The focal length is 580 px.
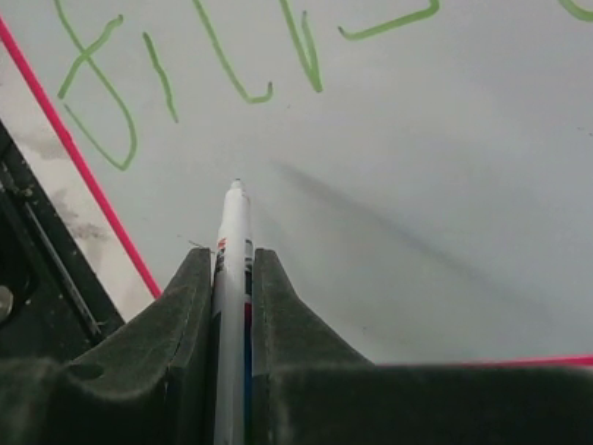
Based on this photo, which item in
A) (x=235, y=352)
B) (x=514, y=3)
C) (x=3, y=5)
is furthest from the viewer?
(x=3, y=5)

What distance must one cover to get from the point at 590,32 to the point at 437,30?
4.6 cm

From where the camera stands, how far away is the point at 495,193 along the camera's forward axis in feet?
0.702

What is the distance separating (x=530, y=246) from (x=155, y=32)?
0.164m

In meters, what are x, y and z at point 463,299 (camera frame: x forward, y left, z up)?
(0.243, -0.068, -0.031)

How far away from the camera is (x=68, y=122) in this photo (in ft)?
0.812

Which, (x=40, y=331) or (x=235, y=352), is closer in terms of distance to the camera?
(x=235, y=352)

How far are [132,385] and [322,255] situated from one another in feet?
0.597

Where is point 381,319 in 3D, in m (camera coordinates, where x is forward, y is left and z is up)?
(0.260, -0.037, -0.043)

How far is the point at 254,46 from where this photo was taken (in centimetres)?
20.7

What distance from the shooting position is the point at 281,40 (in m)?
0.203

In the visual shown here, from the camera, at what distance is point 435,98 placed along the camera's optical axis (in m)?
0.201

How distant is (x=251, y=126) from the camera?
0.225 meters

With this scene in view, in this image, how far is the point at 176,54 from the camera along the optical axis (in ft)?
0.711

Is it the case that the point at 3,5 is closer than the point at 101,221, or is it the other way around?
the point at 3,5

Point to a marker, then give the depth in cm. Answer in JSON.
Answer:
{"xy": [230, 221], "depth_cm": 16.1}

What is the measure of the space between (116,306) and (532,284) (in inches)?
10.47

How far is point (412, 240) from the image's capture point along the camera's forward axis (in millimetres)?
234
